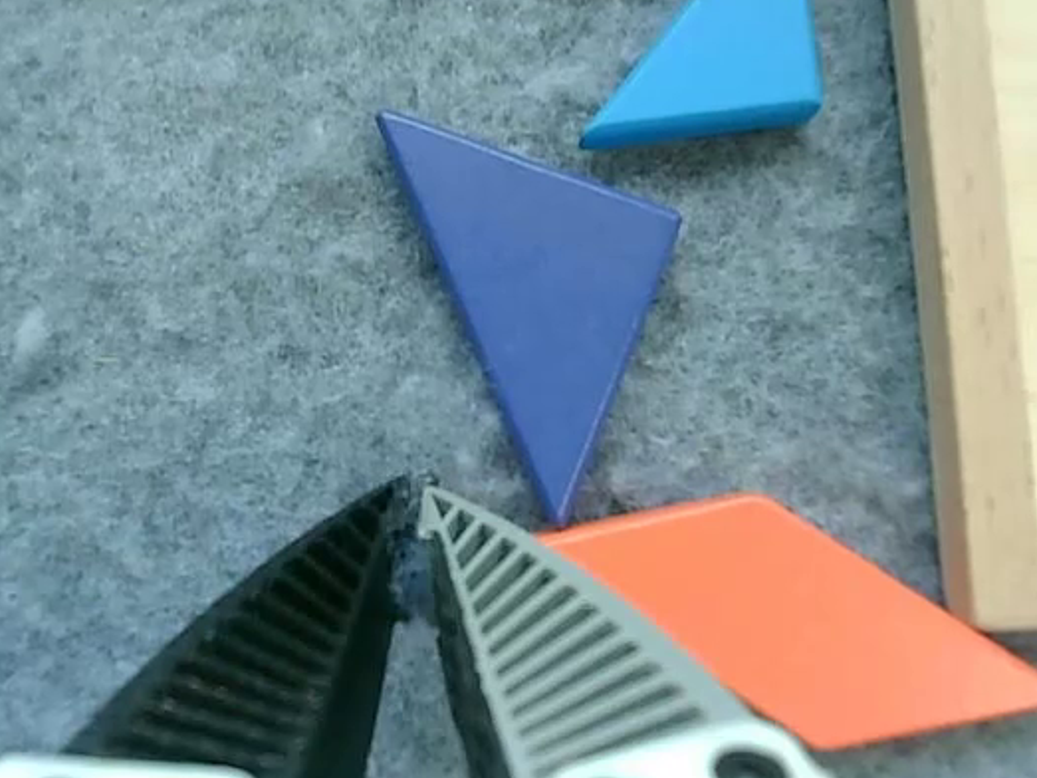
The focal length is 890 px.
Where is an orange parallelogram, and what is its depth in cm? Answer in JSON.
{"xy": [806, 620], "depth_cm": 11.9}
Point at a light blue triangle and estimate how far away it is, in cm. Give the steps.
Location: (726, 56)
Opposite edges: (681, 15), (810, 117)
Size in pixels = √((810 - 681)² + (117 - 15)²) = 164 px
Real size ≈ 2.3 cm
Depth = focal length · real size / size in pixels = 890 · 2.3 / 164 = 12.5 cm
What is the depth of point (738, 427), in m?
0.132
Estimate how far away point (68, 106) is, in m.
0.144
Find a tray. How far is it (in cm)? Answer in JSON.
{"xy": [984, 253], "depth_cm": 12.2}
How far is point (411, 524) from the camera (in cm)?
12.7
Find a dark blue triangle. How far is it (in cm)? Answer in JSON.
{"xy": [536, 292], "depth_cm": 12.6}
